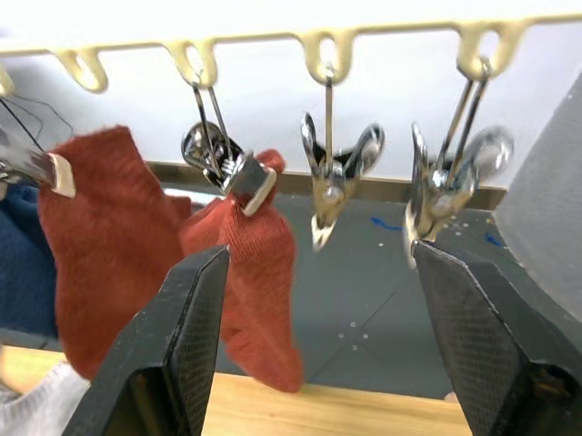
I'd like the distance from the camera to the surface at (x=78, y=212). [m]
0.183 meters.
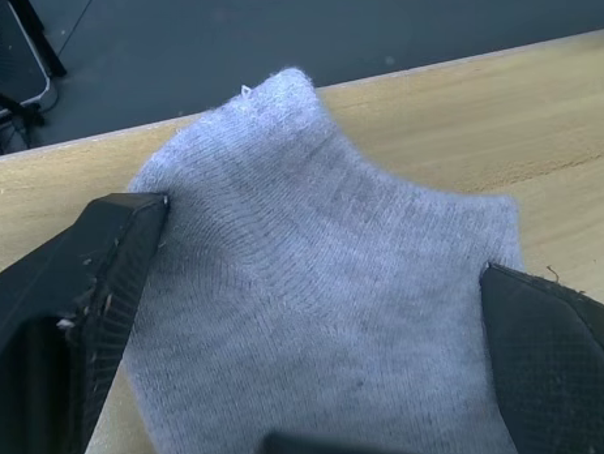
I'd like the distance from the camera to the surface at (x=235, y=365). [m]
0.099 meters.
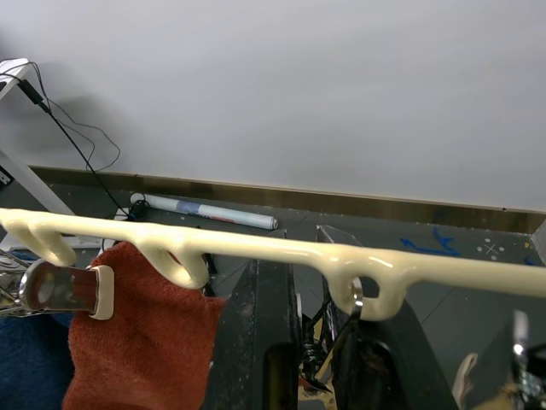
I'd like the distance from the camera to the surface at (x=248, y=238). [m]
0.067 meters.
